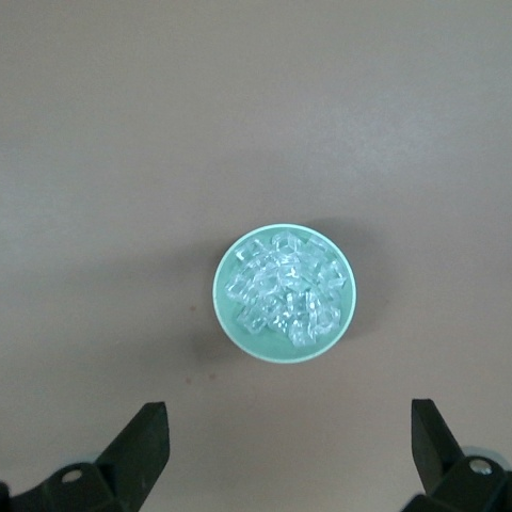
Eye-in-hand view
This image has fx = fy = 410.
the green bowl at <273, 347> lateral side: left
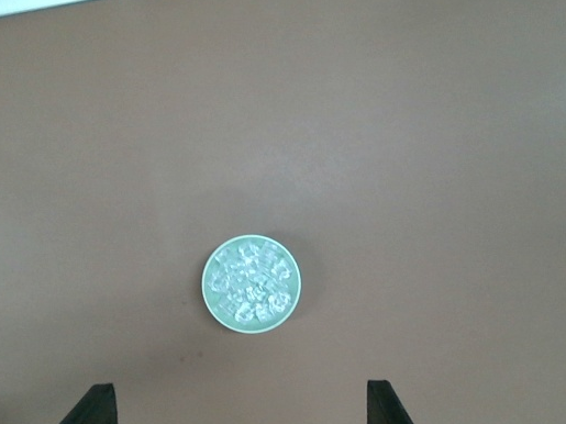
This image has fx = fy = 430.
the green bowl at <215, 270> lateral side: left
